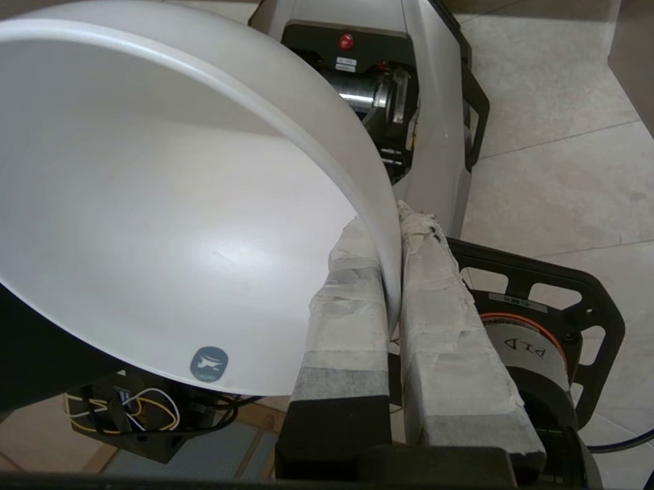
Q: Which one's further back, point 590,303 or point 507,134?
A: point 507,134
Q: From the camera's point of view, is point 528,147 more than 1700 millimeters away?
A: no
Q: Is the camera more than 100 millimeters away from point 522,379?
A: yes
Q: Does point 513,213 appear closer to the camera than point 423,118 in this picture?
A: no
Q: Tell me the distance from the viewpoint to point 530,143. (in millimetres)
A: 1120 millimeters
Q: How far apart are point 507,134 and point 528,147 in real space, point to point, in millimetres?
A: 65 millimeters
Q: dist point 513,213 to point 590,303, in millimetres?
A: 974 millimeters
